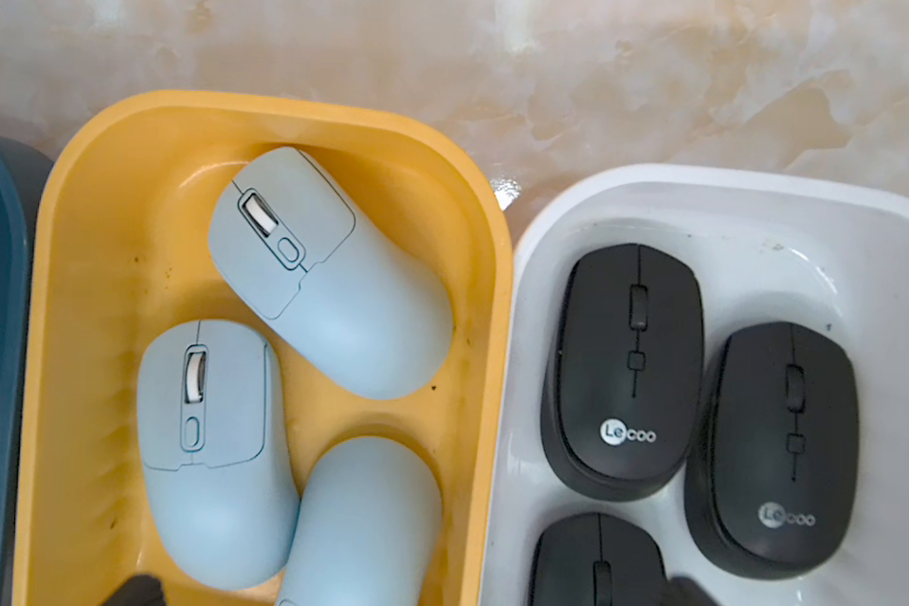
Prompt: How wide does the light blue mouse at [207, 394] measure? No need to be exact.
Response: 0.06 m

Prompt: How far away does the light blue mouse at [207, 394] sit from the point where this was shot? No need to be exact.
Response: 0.25 m

